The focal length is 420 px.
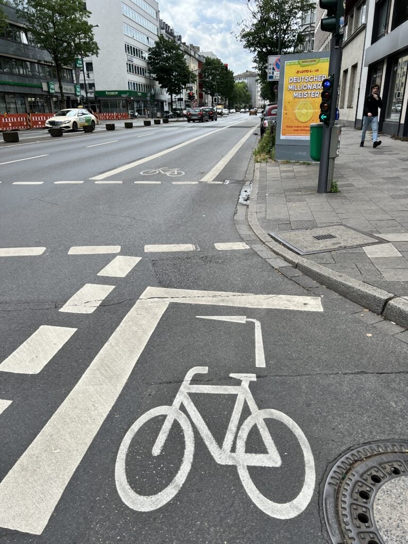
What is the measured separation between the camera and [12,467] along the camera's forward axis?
2312mm

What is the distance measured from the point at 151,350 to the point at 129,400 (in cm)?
65

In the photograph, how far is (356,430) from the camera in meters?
2.59

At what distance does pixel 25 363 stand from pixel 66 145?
69.6 feet

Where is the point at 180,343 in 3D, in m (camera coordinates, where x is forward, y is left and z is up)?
(3.56, 0.19, -0.61)

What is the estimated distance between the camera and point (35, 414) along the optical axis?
8.96 feet

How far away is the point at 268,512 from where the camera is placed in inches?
80.6

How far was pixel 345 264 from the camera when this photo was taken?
4.98 m

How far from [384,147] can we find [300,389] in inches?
598

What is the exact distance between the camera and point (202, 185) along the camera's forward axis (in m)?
11.1

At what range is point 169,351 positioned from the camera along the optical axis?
345 centimetres

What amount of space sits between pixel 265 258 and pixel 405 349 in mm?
2441

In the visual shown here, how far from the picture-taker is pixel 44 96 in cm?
5875

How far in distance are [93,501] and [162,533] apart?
400 mm

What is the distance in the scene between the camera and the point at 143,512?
6.72 ft

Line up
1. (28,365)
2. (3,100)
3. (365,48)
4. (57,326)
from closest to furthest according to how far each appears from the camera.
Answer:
(28,365) < (57,326) < (365,48) < (3,100)

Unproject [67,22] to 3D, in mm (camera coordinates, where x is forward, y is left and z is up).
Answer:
(43656, 14118, 25741)

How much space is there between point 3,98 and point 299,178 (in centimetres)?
4861

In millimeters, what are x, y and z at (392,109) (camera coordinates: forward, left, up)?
(19562, -8709, 7530)

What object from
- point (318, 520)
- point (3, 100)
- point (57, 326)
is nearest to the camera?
point (318, 520)

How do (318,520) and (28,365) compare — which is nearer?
(318,520)

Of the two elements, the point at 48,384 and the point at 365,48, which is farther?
the point at 365,48

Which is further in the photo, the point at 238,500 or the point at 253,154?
the point at 253,154
